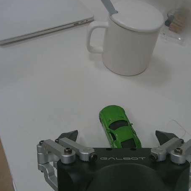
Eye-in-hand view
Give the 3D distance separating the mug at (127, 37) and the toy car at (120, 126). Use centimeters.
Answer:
12.9 centimeters
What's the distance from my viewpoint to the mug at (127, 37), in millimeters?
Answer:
237 millimeters
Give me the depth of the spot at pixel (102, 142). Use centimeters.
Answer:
22.7 centimeters
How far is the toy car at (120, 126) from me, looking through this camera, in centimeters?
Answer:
21.9 centimeters
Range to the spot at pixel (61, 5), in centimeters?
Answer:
40.2 centimeters
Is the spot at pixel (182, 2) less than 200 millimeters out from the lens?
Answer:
no
